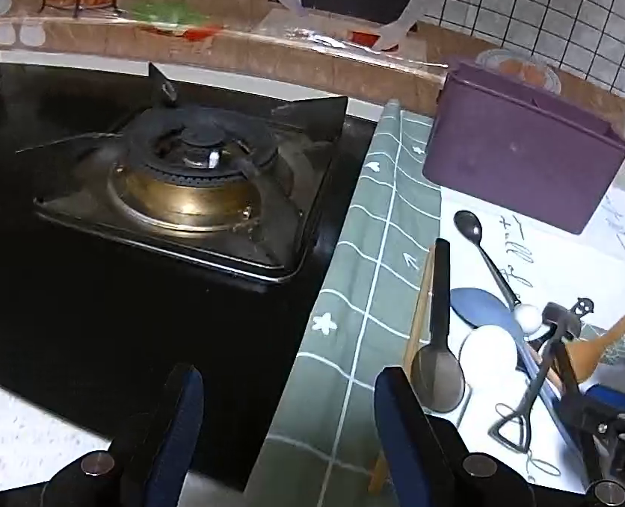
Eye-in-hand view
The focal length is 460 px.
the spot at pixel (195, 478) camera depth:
18.3 cm.
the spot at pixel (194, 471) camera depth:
18.6 cm.
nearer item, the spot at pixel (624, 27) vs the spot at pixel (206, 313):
The spot at pixel (206, 313).
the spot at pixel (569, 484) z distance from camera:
20.7 cm.
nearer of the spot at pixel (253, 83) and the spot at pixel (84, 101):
The spot at pixel (84, 101).
